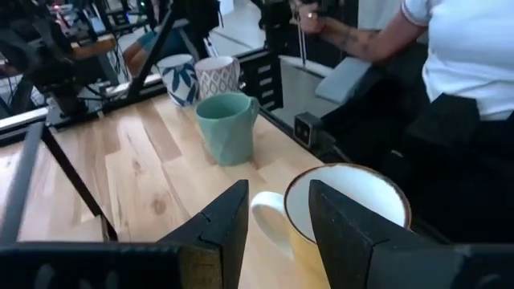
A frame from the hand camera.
Between the white shirt near [468, 68] and the mug near [223, 129], the one more in the foreground is the mug.
Along its longest axis, the mug near [223, 129] measures 12.1 centimeters.
Width-wise, the mug near [223, 129] comes in at 8.1 centimeters.
